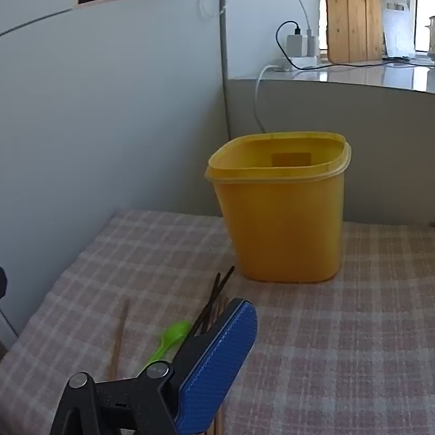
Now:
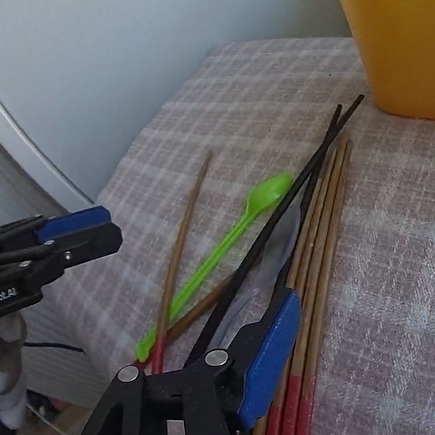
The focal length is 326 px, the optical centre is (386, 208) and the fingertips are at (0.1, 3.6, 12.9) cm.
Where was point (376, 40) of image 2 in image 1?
[241, 233]
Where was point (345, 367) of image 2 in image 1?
[240, 432]
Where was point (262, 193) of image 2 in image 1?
[171, 332]
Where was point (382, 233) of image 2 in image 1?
[252, 355]
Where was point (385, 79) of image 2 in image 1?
[247, 258]
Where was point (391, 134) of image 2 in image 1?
[254, 294]
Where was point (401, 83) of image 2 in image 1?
[258, 260]
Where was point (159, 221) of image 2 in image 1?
[93, 348]
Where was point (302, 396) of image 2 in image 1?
out of view
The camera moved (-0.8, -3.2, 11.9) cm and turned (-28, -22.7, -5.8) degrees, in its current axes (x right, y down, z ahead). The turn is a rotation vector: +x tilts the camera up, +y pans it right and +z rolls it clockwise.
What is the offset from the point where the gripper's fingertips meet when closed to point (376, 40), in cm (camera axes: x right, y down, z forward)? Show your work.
Same point in image 1: (241, 233)
Lens distortion: too large to triangulate
Depth by eye ~ 18.9 cm
Right of the camera ~ -0.6 cm
Down from the camera ~ -10.7 cm
From the fingertips = (right, down, depth) - fingertips = (-0.6, -10.7, 18.9) - (0.1, 3.6, 12.9) = (-0.7, -14.3, 6.0) cm
Between the fingers? no
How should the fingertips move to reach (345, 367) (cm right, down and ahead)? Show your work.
Same point in image 1: (240, 432)
Lens distortion: too large to triangulate
Depth by eye ~ 15.0 cm
Right of the camera ~ -2.1 cm
Down from the camera ~ 8.0 cm
From the fingertips = (right, down, depth) - fingertips = (-2.1, 8.0, 15.0) - (0.1, 3.6, 12.9) = (-2.2, 4.4, 2.1) cm
Between the fingers? no
